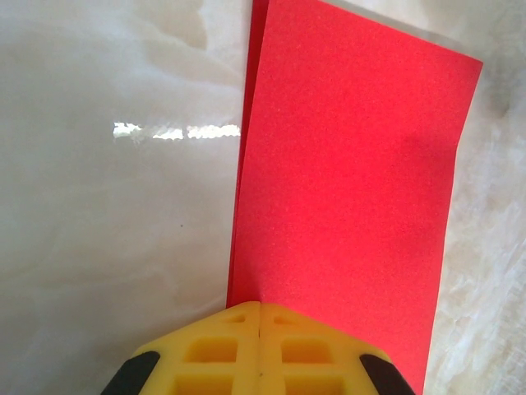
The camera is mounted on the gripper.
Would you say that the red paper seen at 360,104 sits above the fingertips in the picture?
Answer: Yes.
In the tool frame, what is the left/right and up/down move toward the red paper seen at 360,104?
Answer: Right 0.029 m, then up 0.056 m.
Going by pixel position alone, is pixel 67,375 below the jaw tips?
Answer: Yes.
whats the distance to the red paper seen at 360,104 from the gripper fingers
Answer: Approximately 0.068 m.
